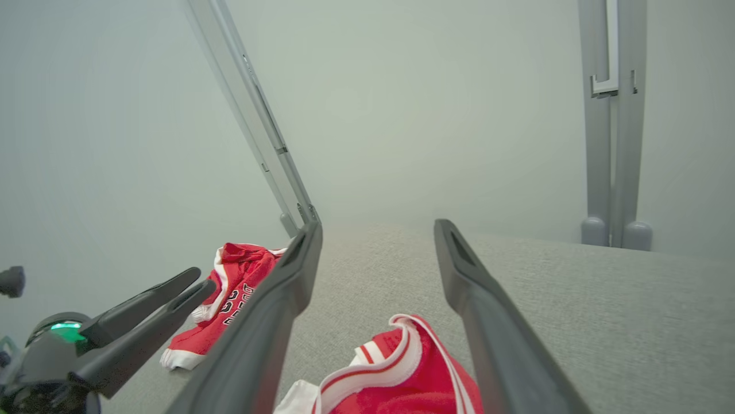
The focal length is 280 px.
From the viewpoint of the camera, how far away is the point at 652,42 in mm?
375

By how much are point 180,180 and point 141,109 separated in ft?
0.739

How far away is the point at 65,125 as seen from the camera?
0.675 metres

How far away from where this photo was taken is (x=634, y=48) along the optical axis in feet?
1.283

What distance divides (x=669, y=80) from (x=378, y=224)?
0.480m

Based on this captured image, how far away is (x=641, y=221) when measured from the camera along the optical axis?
0.484 meters

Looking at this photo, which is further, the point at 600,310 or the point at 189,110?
the point at 189,110

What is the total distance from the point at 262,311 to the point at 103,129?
0.995 m

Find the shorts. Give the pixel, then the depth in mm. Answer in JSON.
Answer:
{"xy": [236, 282], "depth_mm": 396}

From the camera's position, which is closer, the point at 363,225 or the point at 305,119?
the point at 363,225

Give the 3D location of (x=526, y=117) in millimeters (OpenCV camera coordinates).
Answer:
(300, -168, 535)

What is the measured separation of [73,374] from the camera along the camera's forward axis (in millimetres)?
145

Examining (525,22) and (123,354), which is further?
(525,22)

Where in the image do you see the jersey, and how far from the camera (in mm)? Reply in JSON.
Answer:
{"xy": [402, 379], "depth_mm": 188}

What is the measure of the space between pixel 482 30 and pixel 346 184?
2.042ft

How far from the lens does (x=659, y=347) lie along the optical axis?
0.619 ft

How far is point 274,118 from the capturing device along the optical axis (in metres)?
1.111

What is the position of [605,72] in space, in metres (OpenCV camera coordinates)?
(0.369, -0.209, 0.429)

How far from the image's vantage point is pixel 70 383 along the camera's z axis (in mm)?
145
